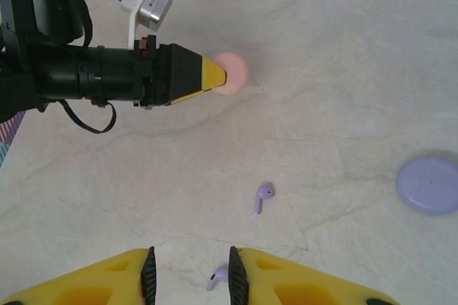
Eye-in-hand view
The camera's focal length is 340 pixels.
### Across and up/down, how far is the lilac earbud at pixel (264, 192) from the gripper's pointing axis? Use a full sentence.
To line the gripper up with the lilac earbud at pixel (264, 192) in its own frame, it should move 8.1 cm to the right and 13.6 cm down.

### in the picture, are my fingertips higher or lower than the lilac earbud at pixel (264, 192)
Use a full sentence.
The fingertips are lower in the picture.

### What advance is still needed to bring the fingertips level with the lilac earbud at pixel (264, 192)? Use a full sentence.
Measured along the approach axis, the fingertips are short of the lilac earbud at pixel (264, 192) by 22.7 cm.

